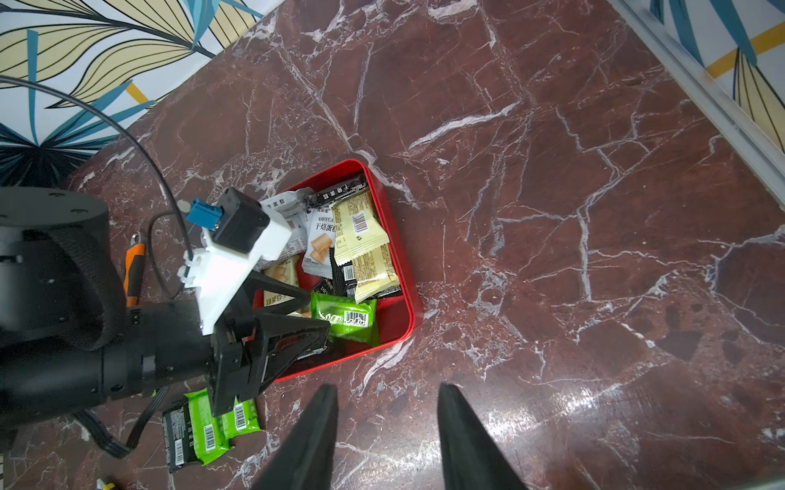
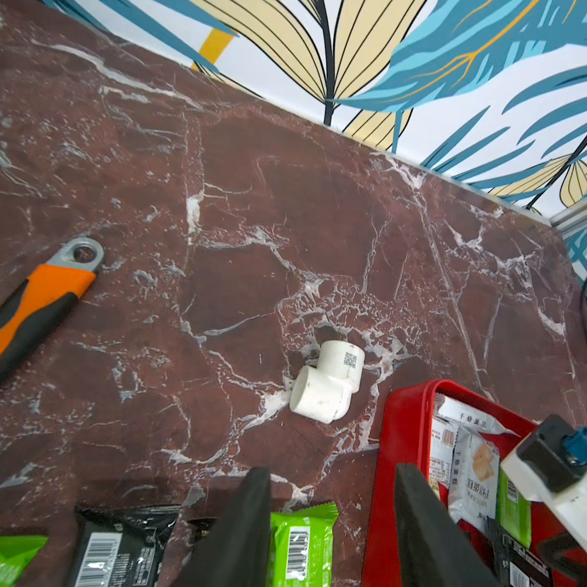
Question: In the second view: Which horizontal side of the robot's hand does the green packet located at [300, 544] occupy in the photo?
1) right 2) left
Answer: 2)

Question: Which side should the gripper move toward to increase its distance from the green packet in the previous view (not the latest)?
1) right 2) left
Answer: 1)

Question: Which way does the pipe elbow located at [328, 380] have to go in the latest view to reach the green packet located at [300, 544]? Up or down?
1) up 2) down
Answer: 2)

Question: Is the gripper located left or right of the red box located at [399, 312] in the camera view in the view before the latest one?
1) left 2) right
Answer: 1)

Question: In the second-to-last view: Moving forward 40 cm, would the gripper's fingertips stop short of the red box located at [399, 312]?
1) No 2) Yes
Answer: 1)

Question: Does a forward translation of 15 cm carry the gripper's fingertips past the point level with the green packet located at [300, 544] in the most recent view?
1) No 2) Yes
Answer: 2)

